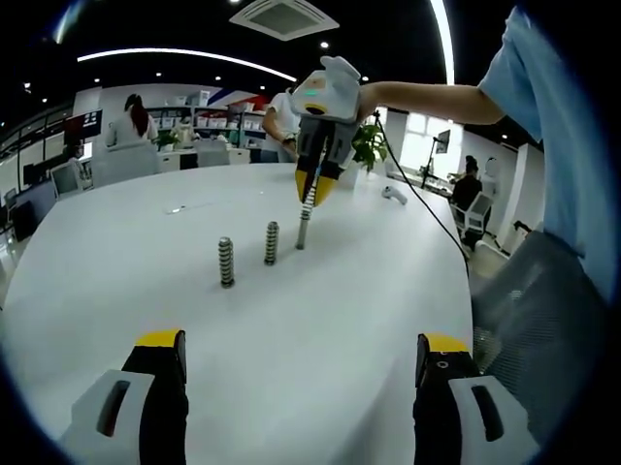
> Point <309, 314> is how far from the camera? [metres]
Maybe 0.203 m.
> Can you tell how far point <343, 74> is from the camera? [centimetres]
Point <343, 74> sits about 16.3 cm away.
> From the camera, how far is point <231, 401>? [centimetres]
10.6 cm.
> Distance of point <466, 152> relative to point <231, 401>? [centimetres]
~588.1 cm
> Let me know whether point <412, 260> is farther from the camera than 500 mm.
No
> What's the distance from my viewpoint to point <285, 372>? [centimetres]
Estimated at 13.9 cm.
